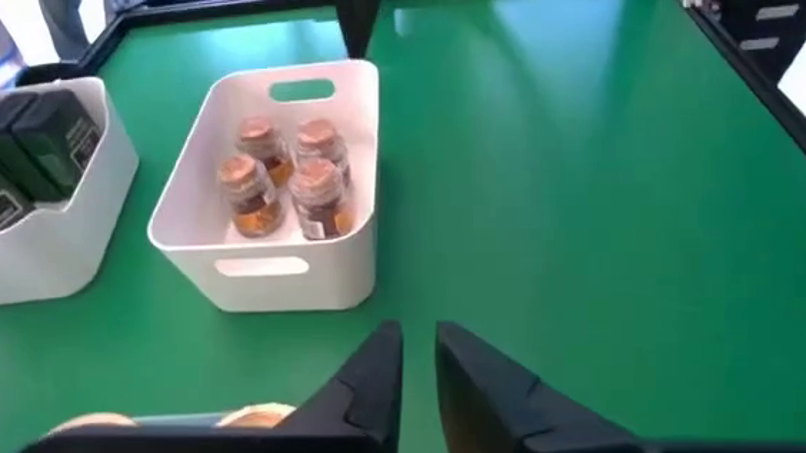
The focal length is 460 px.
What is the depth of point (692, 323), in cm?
28.6
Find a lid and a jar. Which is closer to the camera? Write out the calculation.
Lid: pixel (13, 105), depth ≈ 39.9 cm
Jar: pixel (249, 187), depth ≈ 34.1 cm
Depths: 34.1 < 39.9
Closer: jar
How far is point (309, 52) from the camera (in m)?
0.57
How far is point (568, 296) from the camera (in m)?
0.31
